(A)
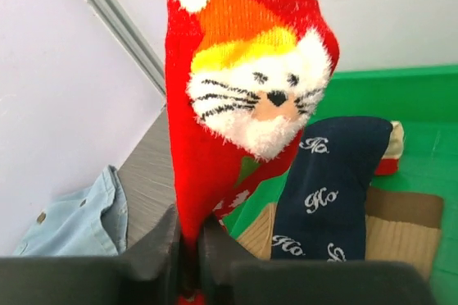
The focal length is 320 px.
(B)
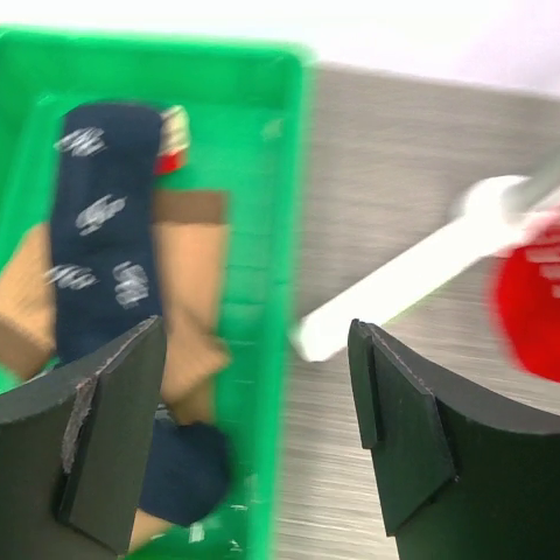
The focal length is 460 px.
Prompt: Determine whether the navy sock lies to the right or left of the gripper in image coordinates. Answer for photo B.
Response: Left.

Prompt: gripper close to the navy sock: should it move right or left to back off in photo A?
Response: Left.

